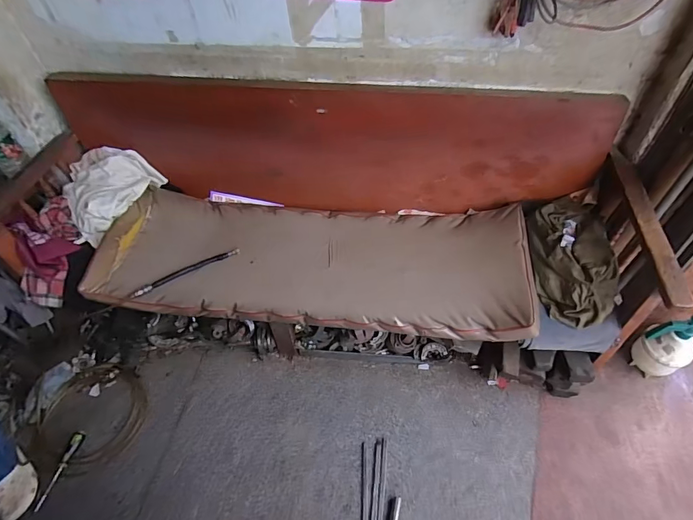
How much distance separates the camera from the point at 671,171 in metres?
1.037

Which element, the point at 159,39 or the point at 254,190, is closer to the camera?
the point at 159,39

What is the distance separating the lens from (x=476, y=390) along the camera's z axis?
134.6cm

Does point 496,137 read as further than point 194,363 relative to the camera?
No

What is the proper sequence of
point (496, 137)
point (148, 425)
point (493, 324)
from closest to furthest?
point (493, 324) → point (496, 137) → point (148, 425)

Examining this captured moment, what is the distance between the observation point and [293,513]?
1156 millimetres

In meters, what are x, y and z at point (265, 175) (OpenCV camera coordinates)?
(-0.293, -0.310, 1.481)

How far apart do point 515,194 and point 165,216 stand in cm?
120.1

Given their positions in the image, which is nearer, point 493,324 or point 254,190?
point 493,324

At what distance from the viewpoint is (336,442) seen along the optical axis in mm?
1265

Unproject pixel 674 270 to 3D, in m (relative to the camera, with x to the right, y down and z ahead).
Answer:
(0.782, 0.024, 0.883)

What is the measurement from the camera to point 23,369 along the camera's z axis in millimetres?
1341

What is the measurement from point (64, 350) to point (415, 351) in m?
1.188

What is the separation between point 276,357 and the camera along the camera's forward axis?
145.3cm

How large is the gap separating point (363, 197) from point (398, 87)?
392 millimetres

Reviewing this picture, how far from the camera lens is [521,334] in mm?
1046

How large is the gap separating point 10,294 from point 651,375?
6.913 ft

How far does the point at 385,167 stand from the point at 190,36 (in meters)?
0.729

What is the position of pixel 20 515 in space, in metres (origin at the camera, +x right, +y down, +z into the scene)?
(-0.918, 0.724, 1.188)

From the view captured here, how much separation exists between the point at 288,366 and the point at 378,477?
47.4 centimetres

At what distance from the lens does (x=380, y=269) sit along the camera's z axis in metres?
1.294

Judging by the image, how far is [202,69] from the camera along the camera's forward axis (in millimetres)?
1331

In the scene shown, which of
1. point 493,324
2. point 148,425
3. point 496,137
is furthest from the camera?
point 148,425
